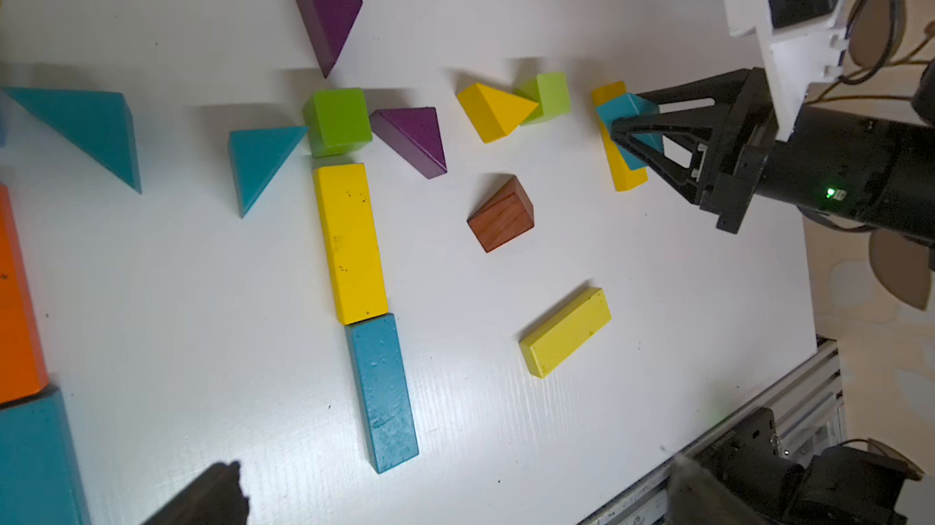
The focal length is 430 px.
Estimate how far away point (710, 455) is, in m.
0.447
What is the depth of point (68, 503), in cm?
19.6
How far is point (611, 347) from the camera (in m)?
0.393
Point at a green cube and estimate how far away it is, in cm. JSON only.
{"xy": [338, 119], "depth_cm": 24.6}
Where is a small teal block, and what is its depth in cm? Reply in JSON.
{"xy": [19, 438], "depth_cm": 18.9}
